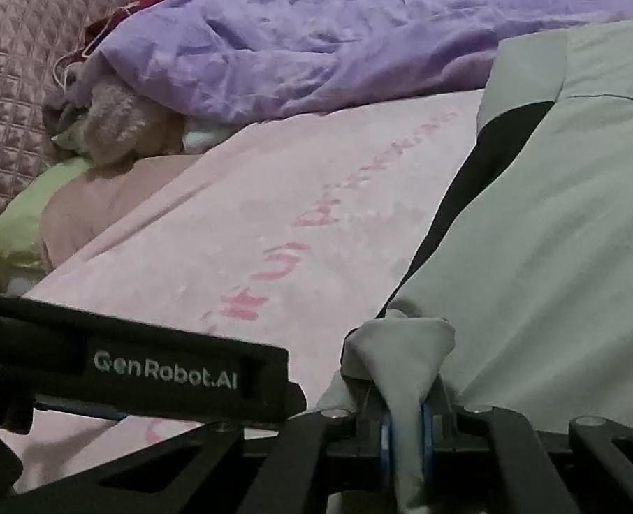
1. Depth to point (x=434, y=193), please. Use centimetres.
31.5 cm
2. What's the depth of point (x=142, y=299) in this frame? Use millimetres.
323 mm
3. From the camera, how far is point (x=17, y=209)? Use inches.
31.6 in
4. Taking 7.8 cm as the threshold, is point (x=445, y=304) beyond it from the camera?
Yep
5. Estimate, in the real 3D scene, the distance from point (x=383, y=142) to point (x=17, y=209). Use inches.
27.1 in
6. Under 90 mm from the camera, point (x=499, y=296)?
Nope
